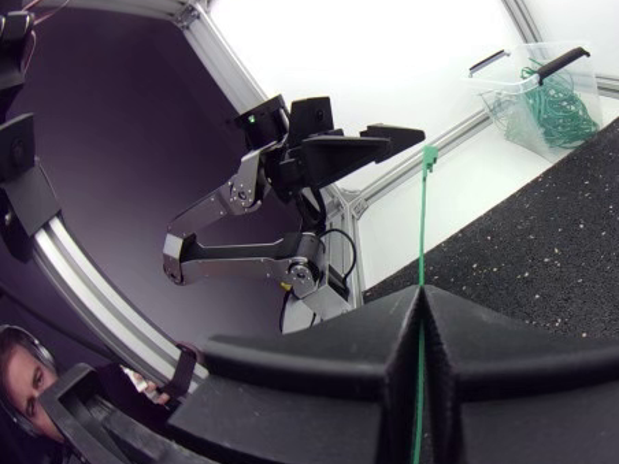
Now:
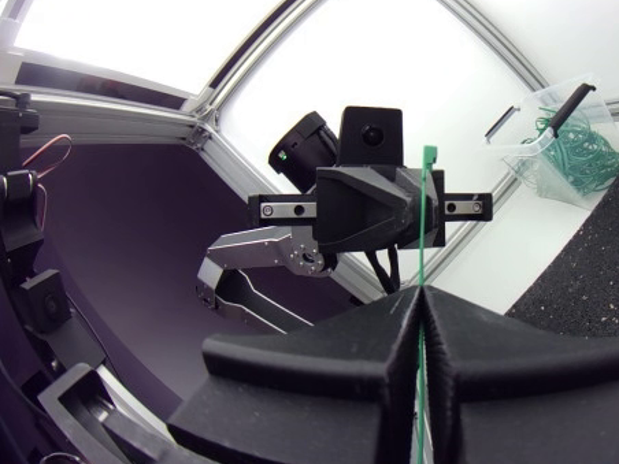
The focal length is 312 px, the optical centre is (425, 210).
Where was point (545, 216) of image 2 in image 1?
[509, 157]
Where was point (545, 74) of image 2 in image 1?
[542, 29]
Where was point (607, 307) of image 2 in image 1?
[551, 250]
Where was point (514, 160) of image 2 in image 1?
[492, 98]
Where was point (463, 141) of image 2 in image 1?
[447, 69]
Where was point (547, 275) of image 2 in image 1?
[499, 209]
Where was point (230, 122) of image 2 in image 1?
[219, 7]
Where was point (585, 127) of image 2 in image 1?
[568, 88]
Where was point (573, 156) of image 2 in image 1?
[550, 109]
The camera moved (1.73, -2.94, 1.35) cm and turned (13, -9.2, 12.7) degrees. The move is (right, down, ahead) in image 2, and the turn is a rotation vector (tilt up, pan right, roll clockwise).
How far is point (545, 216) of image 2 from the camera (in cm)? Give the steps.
In image 1: (509, 157)
Lens distortion: too large to triangulate
Estimated depth ≈ 60.8 cm
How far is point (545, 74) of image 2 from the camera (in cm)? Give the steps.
In image 1: (542, 29)
Lens distortion: too large to triangulate
Estimated depth ≈ 77.0 cm
